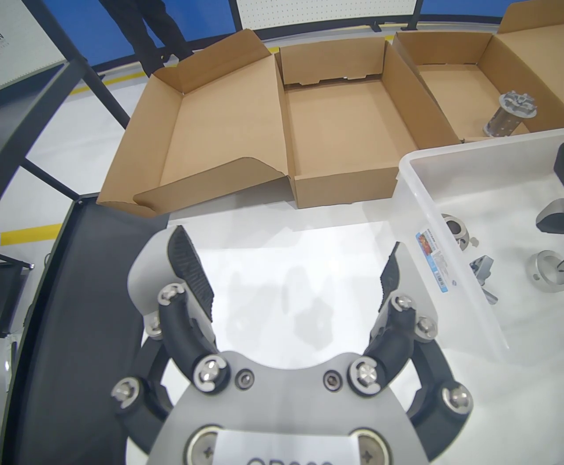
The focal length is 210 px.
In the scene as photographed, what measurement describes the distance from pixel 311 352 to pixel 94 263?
563 mm

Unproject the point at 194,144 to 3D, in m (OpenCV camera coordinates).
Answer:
(-0.138, -0.146, 0.337)

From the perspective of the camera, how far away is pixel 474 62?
0.409 meters

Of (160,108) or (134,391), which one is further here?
(160,108)

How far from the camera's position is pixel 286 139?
11.39 inches

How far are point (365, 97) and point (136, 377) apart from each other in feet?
1.611

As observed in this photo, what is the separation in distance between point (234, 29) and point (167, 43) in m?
0.576

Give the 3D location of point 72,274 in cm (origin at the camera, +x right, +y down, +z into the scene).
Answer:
(-51.4, 10.0, 49.6)

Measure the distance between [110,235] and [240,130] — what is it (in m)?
0.458

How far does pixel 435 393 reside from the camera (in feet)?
0.213

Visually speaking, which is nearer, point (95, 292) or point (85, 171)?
point (95, 292)

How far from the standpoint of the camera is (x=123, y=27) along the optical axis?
0.984 m

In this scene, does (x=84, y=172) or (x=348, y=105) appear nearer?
(x=348, y=105)

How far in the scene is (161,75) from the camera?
15.03 inches

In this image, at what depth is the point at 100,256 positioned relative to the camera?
1.653ft

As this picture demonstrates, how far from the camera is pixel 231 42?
0.357 meters

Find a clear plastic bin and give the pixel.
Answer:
[480, 143]

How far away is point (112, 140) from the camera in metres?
1.314
